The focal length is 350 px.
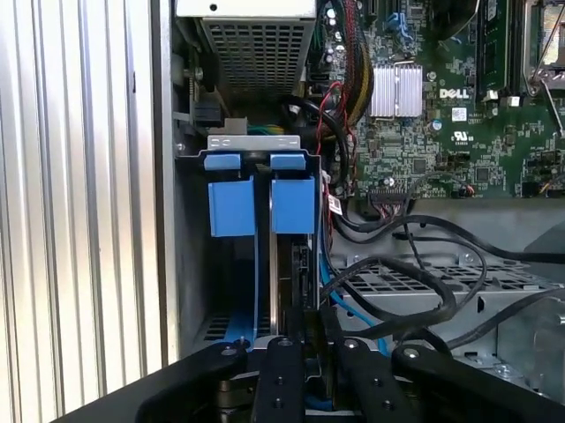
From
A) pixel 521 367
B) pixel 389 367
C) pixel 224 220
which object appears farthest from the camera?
pixel 521 367

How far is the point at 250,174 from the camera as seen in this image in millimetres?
176

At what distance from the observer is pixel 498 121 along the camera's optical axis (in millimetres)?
309

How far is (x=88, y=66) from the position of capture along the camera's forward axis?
0.310m

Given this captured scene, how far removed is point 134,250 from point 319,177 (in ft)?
0.721

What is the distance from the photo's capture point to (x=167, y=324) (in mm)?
160

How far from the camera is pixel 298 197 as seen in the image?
0.168 meters

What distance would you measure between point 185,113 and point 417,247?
0.798ft

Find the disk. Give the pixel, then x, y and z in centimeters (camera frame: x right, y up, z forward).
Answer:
(298,273), at (0.8, -2.9, 17.5)

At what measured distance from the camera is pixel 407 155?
306mm

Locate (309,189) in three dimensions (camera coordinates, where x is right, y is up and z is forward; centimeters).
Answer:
(1.3, 1.3, 16.8)

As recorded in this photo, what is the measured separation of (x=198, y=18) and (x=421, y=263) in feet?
0.852

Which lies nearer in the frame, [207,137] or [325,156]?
[207,137]

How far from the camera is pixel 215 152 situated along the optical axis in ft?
0.544

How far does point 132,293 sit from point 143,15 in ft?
0.834

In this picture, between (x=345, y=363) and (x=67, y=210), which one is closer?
(x=345, y=363)

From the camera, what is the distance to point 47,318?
317 mm

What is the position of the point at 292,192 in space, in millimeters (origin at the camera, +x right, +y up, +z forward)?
(5, 11, 168)
